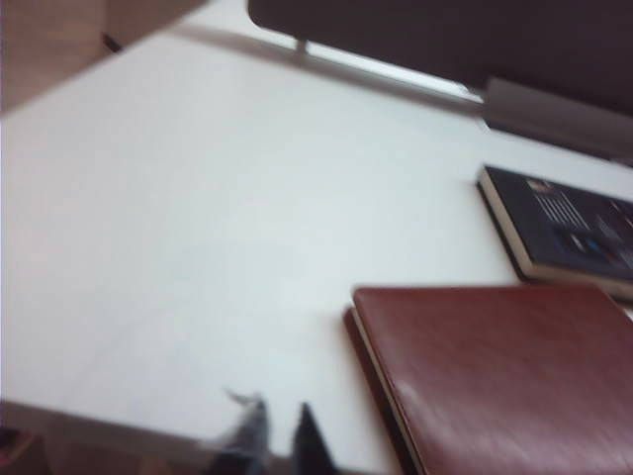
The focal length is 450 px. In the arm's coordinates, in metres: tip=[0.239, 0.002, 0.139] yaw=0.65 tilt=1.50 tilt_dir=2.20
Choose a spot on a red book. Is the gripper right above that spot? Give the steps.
Red book: pixel (504, 376)
Spot straight below the gripper: below the picture
Error right in the picture ≈ 0.136 m
Error up in the picture ≈ 0.116 m
Picture right, in the arm's axes = (cos(yaw), sin(yaw)) = (cos(0.65), sin(0.65)) = (0.796, 0.605)
Picture up, in the arm's axes = (-sin(yaw), cos(yaw)) = (-0.605, 0.796)
Move = error right × picture right + error up × picture up = 0.136 × (0.796, 0.605) + 0.116 × (-0.605, 0.796) = (0.038, 0.175) m
New position = tip + move = (0.239, 0.002) + (0.038, 0.175) = (0.277, 0.177) m
Distance to move = √(0.038² + 0.175²) = 0.179 m
Lined up (within 0.02 m)? 0.179 ≥ 0.02, so no
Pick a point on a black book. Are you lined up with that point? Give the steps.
Black book: pixel (569, 228)
Spot straight below the gripper: below the picture
Error right in the picture ≈ 0.262 m
Error up in the picture ≈ 0.305 m
Picture right, in the arm's axes = (cos(yaw), sin(yaw)) = (cos(0.65), sin(0.65)) = (0.796, 0.605)
Picture up, in the arm's axes = (-sin(yaw), cos(yaw)) = (-0.605, 0.796)
Move = error right × picture right + error up × picture up = 0.262 × (0.796, 0.605) + 0.305 × (-0.605, 0.796) = (0.024, 0.401) m
New position = tip + move = (0.239, 0.002) + (0.024, 0.401) = (0.263, 0.403) m
Distance to move = √(0.024² + 0.401²) = 0.402 m
Lined up (within 0.02 m)? 0.402 ≥ 0.02, so no
